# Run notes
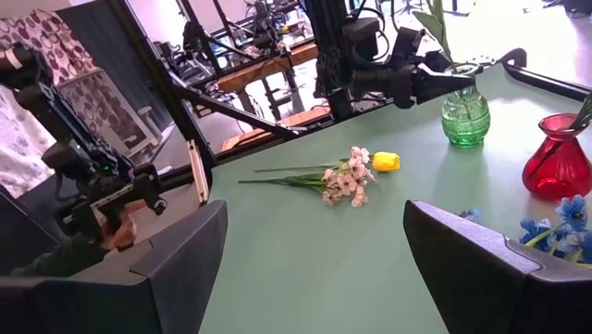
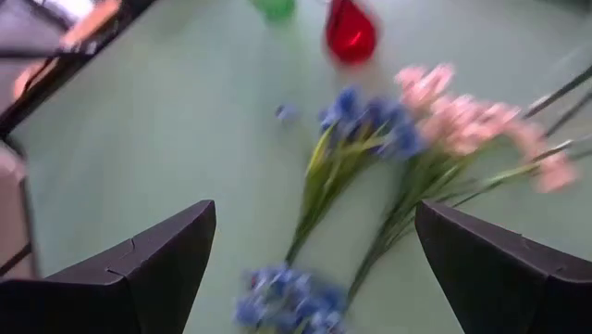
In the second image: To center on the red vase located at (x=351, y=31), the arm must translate right.
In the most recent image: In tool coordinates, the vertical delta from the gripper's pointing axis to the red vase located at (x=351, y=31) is 3.0 inches up.
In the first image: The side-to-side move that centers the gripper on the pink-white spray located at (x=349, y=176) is 3.2 inches right.
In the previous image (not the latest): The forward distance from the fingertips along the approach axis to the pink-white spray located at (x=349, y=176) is 14.8 inches.
